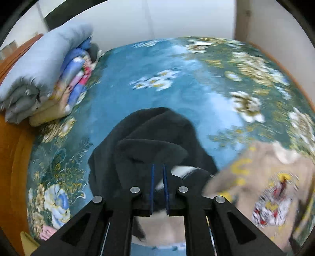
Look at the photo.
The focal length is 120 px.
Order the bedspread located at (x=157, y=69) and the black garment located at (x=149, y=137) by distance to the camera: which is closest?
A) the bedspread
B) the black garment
B) the black garment
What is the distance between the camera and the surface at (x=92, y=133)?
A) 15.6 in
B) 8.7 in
A) 15.6 in
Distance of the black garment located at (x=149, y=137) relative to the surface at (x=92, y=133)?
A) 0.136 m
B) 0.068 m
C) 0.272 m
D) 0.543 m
C) 0.272 m
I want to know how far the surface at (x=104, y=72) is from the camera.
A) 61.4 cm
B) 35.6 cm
A) 61.4 cm
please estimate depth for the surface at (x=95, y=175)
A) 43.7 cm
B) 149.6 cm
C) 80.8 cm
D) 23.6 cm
D) 23.6 cm
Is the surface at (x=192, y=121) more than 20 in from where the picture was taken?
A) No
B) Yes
A) No
